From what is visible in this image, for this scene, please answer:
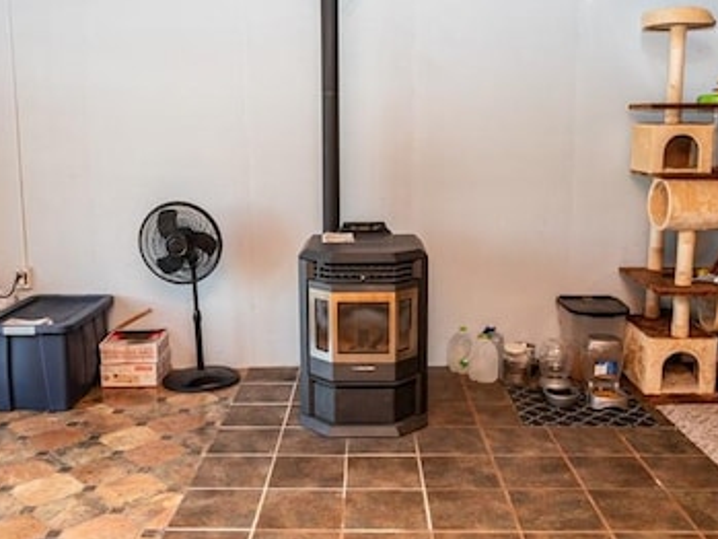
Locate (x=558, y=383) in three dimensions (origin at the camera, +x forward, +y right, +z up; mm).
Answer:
(3625, 990, -565)

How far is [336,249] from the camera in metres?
3.16

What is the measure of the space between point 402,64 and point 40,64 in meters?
1.91

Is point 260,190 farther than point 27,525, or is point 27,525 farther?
point 260,190

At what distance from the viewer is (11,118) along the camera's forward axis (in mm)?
3868

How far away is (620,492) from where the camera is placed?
2.64m

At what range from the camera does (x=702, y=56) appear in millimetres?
3846

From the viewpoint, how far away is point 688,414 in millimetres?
3371

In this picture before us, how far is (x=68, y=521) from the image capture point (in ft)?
8.09

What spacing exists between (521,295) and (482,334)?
1.06ft

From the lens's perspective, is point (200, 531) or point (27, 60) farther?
point (27, 60)

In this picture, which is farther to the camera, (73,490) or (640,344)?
(640,344)

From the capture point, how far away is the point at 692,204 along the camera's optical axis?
11.2 feet

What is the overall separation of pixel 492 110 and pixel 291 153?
3.62 ft

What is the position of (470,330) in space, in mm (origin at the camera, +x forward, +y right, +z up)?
(4062, 619, -336)

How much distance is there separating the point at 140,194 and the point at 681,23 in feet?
9.34

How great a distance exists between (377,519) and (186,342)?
1.96m

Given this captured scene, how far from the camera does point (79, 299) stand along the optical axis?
391cm

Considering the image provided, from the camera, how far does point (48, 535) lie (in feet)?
7.80

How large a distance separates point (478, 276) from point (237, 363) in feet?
4.66

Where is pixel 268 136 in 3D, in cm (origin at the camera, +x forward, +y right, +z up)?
(388, -48, 71)
